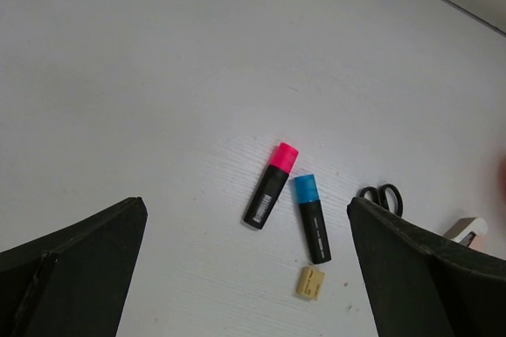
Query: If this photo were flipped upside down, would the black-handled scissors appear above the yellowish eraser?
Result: no
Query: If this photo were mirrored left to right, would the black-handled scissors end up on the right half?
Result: no
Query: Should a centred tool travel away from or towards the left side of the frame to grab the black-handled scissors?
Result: away from
